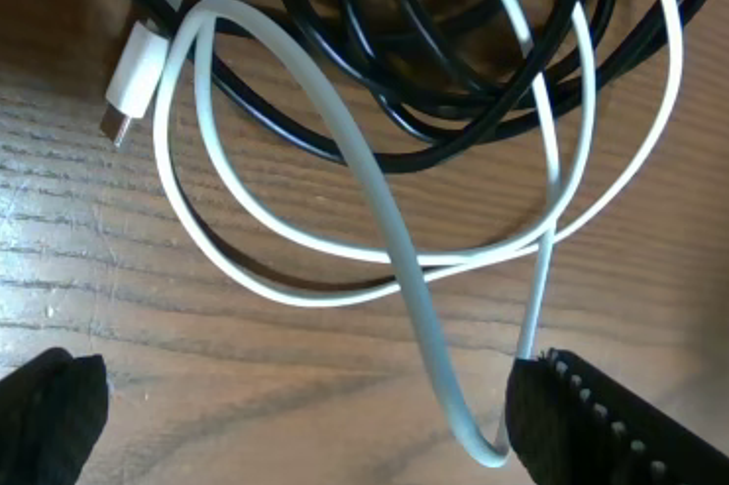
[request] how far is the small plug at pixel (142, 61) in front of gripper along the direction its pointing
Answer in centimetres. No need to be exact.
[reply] 4 centimetres.
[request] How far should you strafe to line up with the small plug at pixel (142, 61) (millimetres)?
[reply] 30 millimetres left.
